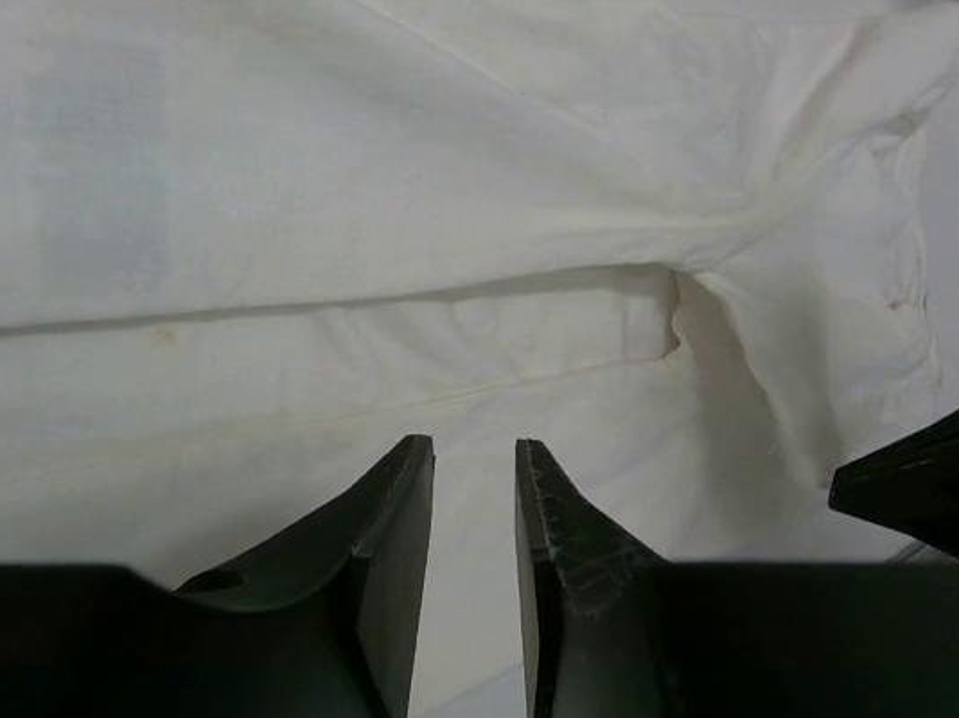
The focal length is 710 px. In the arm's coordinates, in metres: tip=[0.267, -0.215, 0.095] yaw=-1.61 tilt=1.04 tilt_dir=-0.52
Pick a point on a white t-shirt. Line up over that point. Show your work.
White t-shirt: at (385, 171)
Spot straight below the gripper: (311, 426)
Offset right in the image ≈ 0.023 m
Offset up in the image ≈ 0.081 m
Image right, in the arm's axes = (cos(yaw), sin(yaw)) = (cos(-1.61), sin(-1.61)) = (-0.039, -0.999)
Image up, in the arm's axes = (-sin(yaw), cos(yaw)) = (0.999, -0.039)
Move = offset right * image right + offset up * image up = 0.023 * (-0.039, -0.999) + 0.081 * (0.999, -0.039) = (0.080, -0.026) m
Target = tip + move = (0.267, -0.215) + (0.080, -0.026) = (0.347, -0.241) m
Distance to move = sqrt(0.080^2 + (-0.026)^2) = 0.084 m
Already lined up (within 0.02 m)? 0.084 >= 0.02, so no
